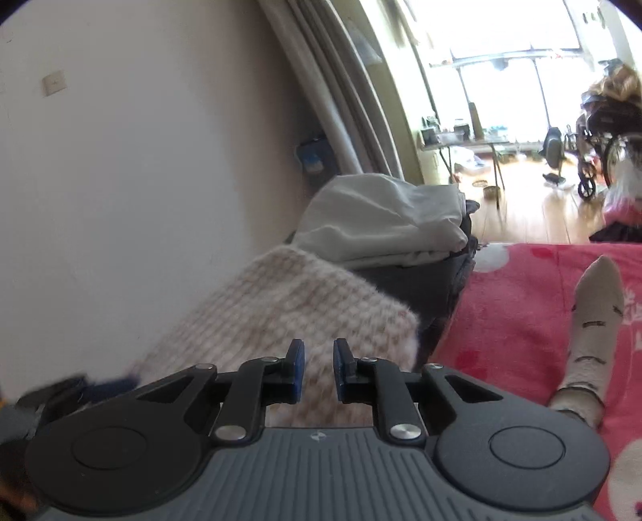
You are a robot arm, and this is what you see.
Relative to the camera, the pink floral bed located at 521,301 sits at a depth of 39.7 centimeters.
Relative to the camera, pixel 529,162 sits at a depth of 201.1 centimeters.
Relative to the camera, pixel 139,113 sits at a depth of 77.0 centimeters.
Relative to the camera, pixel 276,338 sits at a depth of 21.6 centimeters.
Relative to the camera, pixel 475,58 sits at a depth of 180.9 centimeters.
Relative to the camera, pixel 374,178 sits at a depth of 40.5 centimeters.
